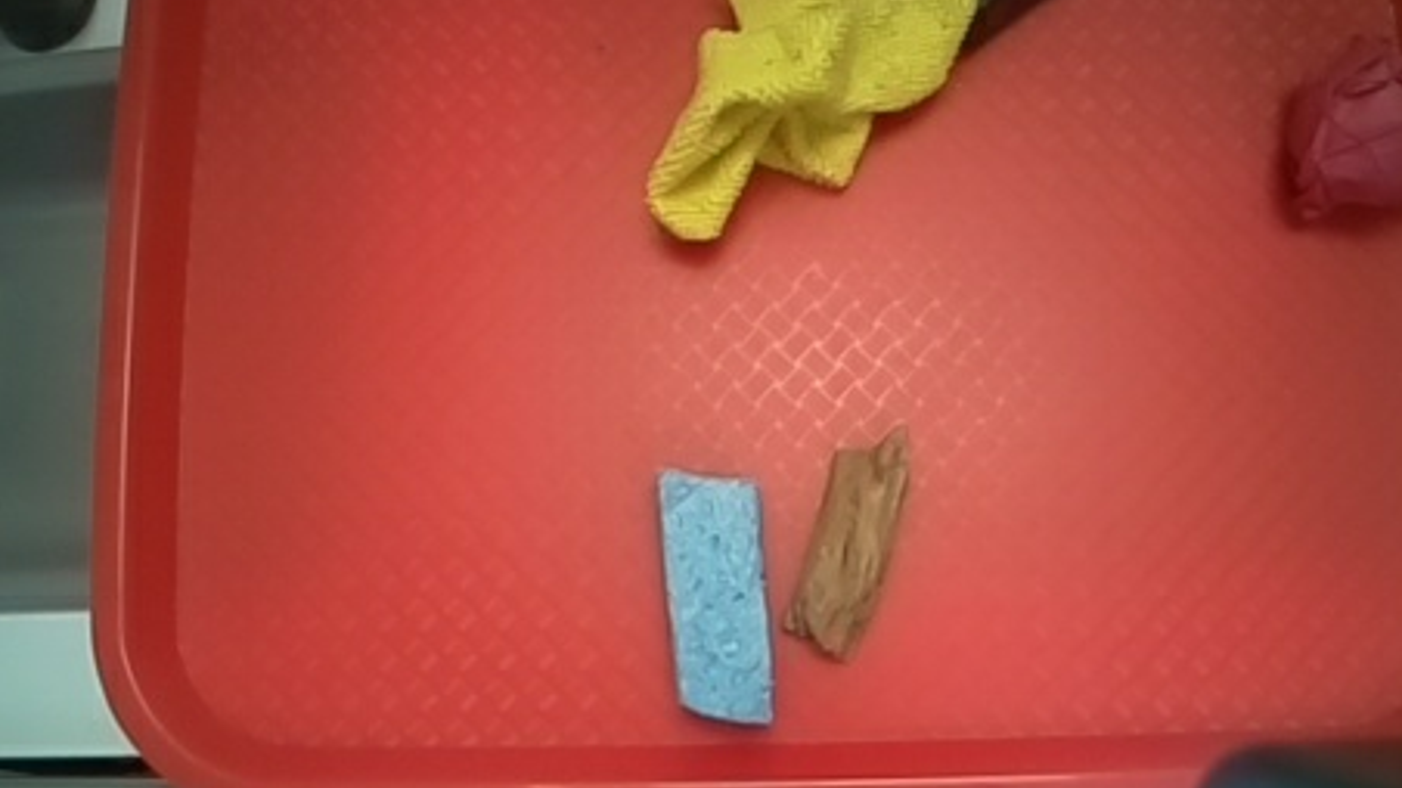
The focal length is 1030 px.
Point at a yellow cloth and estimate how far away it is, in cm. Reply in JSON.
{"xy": [795, 63], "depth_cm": 27.7}
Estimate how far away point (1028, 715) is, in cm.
29.1
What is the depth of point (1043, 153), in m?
0.306
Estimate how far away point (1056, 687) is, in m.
0.292
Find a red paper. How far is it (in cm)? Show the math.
Pixel: (1372, 128)
Opposite edges: (1370, 37), (1385, 213)
Size in pixels = sqrt((1385 - 1370)^2 + (213 - 37)^2) = 177 px
True size: about 5.1 cm
Depth = focal length * true size / size in pixels = 1030 * 5.1 / 177 = 29.7 cm
